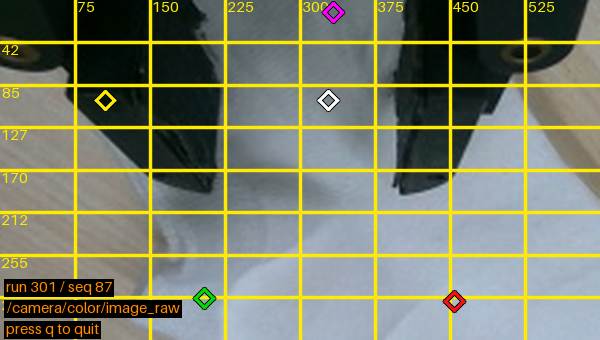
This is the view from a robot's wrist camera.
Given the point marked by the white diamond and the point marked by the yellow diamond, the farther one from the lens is the point marked by the white diamond.
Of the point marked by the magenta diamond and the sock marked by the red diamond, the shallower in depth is the point marked by the magenta diamond.
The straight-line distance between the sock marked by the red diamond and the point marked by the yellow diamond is 9.1 cm.
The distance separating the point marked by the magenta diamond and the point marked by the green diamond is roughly 5.8 cm.
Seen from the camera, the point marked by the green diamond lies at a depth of 11.1 cm.
